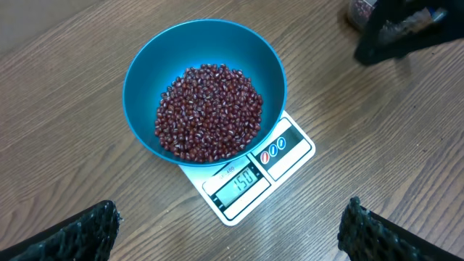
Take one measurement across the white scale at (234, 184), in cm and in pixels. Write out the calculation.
Physical size ~ 15.1 cm
Edge pixels: (203, 198), (296, 125)
Apparent size = sqrt((296 - 203)**2 + (198 - 125)**2) = 118 px
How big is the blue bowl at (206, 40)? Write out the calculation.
Physical size ~ 16.7 cm
Edge pixels: (122, 92), (286, 92)
Apparent size = 286 - 122 = 164 px
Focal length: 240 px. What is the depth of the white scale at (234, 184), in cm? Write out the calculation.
Depth = focal length * physical size / apparent size = 240 * 15.1 / 118 = 30.7 cm
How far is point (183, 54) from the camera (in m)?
0.294
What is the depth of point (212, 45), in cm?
29.6
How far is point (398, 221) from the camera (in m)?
0.288
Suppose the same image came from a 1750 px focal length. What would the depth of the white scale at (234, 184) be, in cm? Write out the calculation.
Depth = focal length * physical size / apparent size = 1750 * 15.1 / 118 = 223.9 cm
